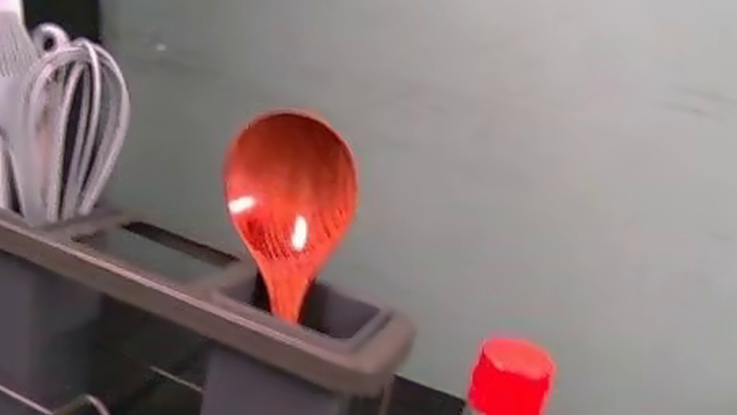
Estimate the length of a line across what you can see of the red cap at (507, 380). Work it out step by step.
Physical span ≈ 2.8 cm
Edge pixels: (475, 370), (548, 393)
Span in the image = √((548 − 475)² + (393 − 370)²) = 77 px
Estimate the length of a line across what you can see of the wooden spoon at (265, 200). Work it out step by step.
Physical span ≈ 5.8 cm
Edge pixels: (225, 178), (338, 240)
Span in the image = √((338 − 225)² + (240 − 178)²) = 129 px
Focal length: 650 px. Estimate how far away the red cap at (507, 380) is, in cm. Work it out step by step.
Distance from the camera = focal length × physical span / span in the image = 650 × 2.8 / 77 = 23.6 cm
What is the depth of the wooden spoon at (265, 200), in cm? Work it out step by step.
Distance from the camera = focal length × physical span / span in the image = 650 × 5.8 / 129 = 29.2 cm
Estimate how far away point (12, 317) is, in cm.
29.8
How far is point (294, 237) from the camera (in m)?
0.287
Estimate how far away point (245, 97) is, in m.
0.860
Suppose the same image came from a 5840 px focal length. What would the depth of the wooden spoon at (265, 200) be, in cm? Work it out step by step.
Distance from the camera = focal length × physical span / span in the image = 5840 × 5.8 / 129 = 262.6 cm
